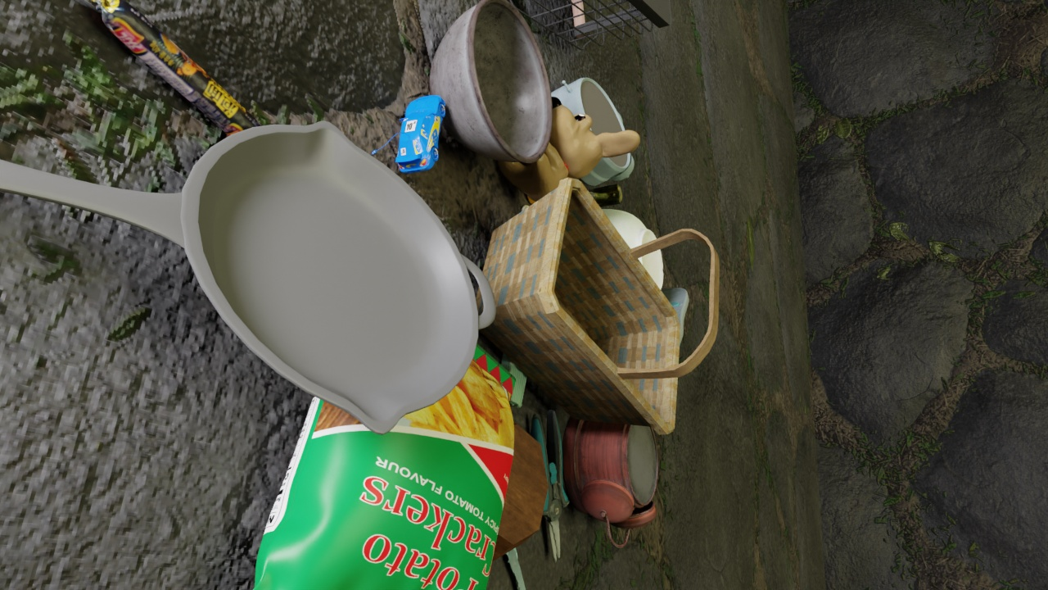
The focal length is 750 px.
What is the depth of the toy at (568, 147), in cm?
76.9
